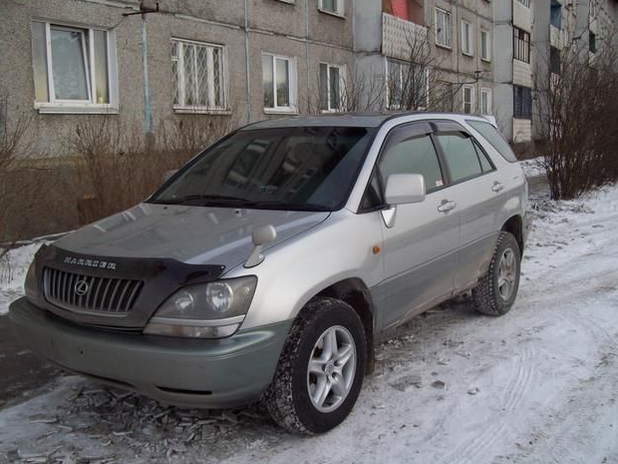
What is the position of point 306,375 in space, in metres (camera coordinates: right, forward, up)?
(-0.01, 3.13, -0.72)

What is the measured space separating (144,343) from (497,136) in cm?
413

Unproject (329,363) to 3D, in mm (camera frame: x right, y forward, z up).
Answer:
(108, 3317, -695)

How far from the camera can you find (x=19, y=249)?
283 inches

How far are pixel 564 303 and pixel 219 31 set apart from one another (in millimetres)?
9622

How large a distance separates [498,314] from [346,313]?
244cm

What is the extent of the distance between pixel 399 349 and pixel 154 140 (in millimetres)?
5201

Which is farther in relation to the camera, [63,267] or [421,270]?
[421,270]

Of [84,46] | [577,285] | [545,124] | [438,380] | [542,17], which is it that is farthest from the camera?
[542,17]

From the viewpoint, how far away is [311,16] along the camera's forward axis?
52.0ft

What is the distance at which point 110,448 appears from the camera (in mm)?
3191

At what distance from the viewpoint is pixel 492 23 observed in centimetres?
2862

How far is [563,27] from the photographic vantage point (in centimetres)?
3801

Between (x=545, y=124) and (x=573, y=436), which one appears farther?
(x=545, y=124)

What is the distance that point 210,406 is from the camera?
115 inches

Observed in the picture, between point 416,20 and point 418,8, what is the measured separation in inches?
15.7

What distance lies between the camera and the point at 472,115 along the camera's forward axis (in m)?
5.71

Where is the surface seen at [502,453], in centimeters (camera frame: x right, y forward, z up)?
(95, 308, -109)

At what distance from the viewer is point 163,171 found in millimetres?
8324

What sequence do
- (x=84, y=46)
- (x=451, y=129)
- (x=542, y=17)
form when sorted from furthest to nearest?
(x=542, y=17) > (x=84, y=46) > (x=451, y=129)

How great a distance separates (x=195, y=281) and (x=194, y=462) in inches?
35.7

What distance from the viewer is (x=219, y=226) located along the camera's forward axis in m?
3.43

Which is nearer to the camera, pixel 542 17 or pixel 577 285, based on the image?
pixel 577 285
